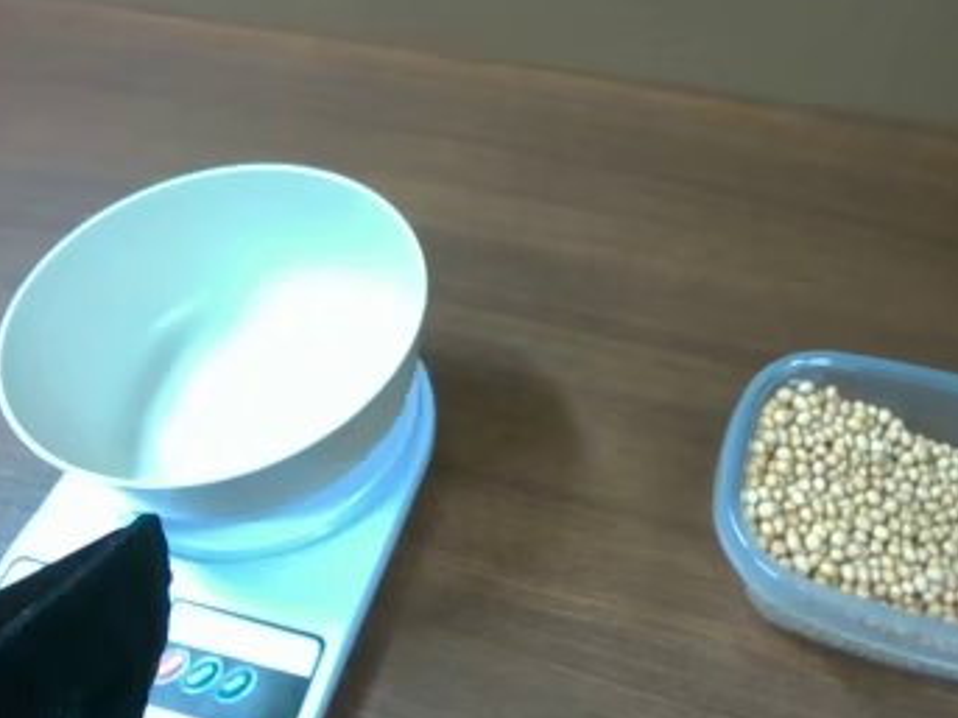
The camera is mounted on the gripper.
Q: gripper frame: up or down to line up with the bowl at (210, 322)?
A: down
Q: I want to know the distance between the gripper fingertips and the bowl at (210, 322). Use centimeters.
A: 38.9 cm
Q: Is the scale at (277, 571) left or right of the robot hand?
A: left
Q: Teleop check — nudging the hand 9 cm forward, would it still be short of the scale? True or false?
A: true
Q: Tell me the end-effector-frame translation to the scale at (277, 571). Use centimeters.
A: 13.7 cm left, 20.3 cm down, 20.8 cm forward
